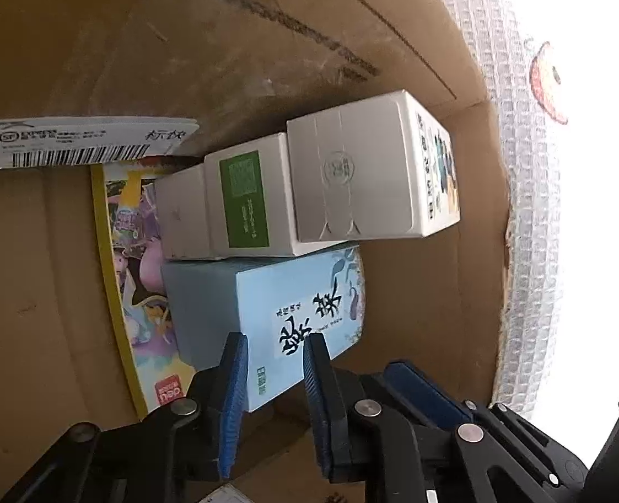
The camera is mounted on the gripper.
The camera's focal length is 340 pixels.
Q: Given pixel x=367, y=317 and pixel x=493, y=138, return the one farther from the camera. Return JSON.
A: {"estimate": "pixel x=367, y=317"}
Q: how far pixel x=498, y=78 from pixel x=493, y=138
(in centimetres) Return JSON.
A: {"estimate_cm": 18.3}
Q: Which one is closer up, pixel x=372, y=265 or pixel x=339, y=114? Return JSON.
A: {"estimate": "pixel x=339, y=114"}
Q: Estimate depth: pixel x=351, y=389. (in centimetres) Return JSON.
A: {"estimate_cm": 8.7}
